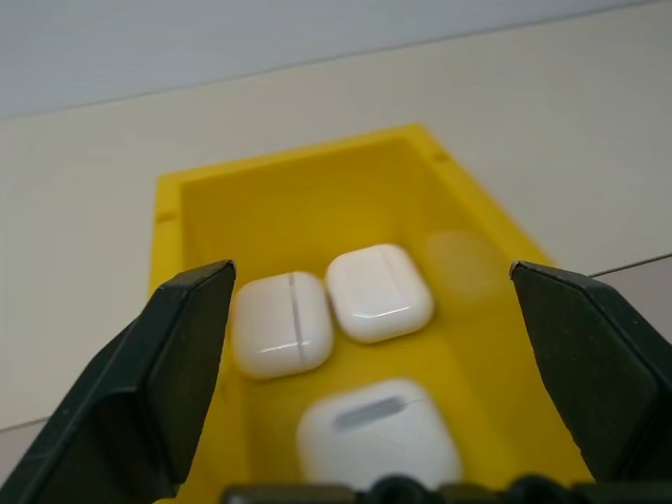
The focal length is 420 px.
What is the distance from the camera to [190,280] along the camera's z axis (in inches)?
3.13

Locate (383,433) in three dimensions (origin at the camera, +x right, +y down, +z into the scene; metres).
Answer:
(0.017, 0.067, 0.153)

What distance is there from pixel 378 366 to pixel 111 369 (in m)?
0.143

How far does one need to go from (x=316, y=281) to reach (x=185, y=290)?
0.135m

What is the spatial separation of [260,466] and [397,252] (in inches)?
4.66

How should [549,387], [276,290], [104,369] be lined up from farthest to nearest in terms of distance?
[276,290]
[549,387]
[104,369]

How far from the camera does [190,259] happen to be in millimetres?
160

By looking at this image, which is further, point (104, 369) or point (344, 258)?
point (344, 258)

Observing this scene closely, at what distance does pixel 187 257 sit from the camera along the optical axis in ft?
0.506

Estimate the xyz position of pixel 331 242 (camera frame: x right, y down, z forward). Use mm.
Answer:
(-3, -6, 218)

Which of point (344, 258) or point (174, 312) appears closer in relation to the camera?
point (174, 312)

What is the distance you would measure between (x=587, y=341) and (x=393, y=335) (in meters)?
0.124

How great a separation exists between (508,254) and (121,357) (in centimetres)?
11.8

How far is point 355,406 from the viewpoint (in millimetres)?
163

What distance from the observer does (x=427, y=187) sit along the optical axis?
0.186 m

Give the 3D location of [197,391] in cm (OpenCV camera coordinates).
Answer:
(-2.5, 2.4, 7.3)

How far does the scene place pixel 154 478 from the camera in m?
0.064

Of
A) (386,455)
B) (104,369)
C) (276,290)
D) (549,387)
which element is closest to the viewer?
(104,369)

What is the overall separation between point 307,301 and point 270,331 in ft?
0.075

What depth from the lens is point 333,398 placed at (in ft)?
0.559

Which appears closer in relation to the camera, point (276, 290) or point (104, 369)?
point (104, 369)

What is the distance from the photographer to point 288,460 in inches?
6.37

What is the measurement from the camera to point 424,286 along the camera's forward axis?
201 mm
